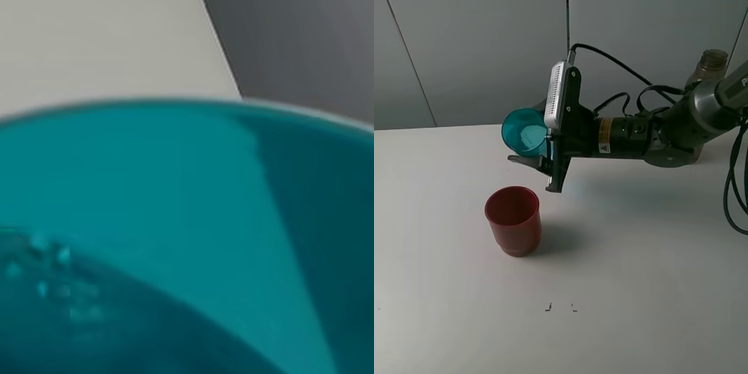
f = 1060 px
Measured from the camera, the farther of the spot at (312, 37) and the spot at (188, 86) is the spot at (312, 37).
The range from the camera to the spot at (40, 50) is 429mm.
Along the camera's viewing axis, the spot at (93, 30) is 469mm out.
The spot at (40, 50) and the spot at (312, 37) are 239mm apart.
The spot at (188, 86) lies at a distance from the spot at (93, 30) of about 52mm.
